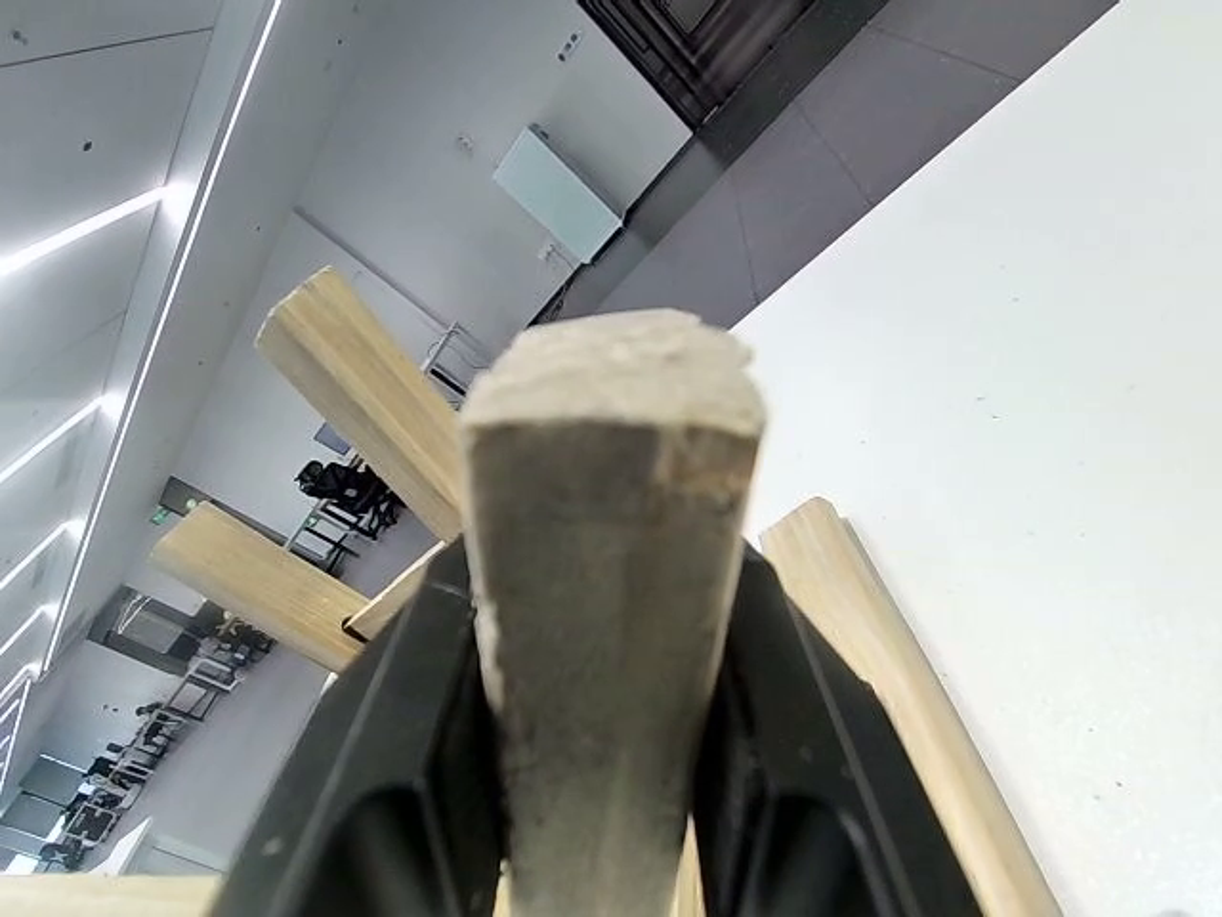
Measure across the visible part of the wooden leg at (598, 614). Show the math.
Physical size ≈ 2.5 cm
Edge pixels: (478, 614), (726, 614)
Apparent size = 726 - 478 = 248 px
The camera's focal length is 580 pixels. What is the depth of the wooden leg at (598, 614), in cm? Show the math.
Depth = focal length · physical size / apparent size = 580 · 2.5 / 248 = 5.8 cm
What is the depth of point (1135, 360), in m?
0.196
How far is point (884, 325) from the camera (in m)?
0.314
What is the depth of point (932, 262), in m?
0.313
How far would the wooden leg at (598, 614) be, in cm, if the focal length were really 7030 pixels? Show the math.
Depth = focal length · physical size / apparent size = 7030 · 2.5 / 248 = 70.9 cm
